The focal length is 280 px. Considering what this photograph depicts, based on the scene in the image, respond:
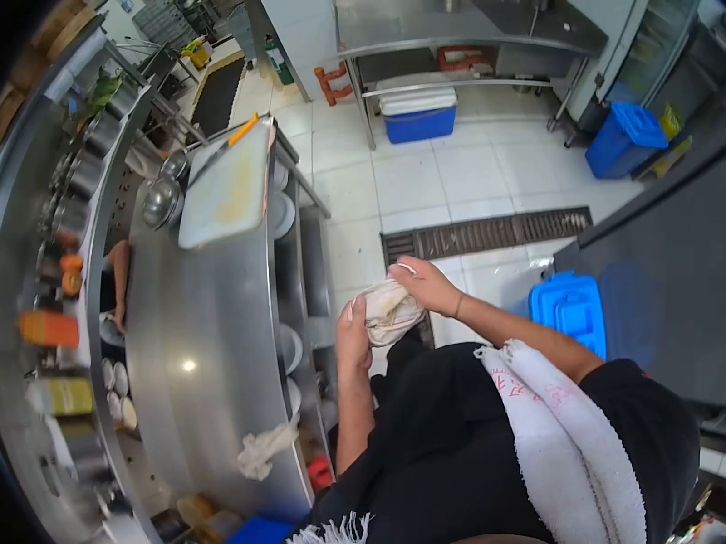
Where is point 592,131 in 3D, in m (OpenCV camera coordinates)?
(1.489, -0.957, 1.197)

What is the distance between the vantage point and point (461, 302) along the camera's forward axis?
43.5 cm

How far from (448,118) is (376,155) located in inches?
20.57

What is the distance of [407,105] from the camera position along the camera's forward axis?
4.276 ft

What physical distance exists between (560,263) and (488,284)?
0.43 metres

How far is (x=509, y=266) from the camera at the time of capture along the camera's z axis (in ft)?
4.53

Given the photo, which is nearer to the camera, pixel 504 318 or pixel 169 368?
pixel 504 318

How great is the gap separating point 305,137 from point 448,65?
1.14 metres

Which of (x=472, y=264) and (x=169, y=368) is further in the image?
(x=472, y=264)

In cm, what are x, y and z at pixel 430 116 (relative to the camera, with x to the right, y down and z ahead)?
(36.8, -89.7, 138.9)

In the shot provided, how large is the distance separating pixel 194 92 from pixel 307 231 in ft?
9.13

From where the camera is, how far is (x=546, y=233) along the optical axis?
1.40 metres

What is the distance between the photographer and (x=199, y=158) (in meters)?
0.84

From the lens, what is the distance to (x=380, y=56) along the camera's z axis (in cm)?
145.3

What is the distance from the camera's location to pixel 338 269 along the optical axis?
1.56 metres

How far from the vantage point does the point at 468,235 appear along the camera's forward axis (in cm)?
150.3

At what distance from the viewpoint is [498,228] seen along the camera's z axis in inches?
57.22

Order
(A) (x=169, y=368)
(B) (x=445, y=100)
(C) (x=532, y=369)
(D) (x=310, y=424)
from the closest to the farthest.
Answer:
(C) (x=532, y=369) → (A) (x=169, y=368) → (D) (x=310, y=424) → (B) (x=445, y=100)

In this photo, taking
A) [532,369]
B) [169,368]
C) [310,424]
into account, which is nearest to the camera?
[532,369]

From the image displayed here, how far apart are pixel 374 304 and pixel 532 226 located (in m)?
1.38

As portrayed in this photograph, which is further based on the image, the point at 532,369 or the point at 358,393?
the point at 358,393

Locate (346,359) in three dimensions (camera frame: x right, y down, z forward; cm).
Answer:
(-3.1, 15.2, 47.1)

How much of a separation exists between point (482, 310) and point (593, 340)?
2.341 ft
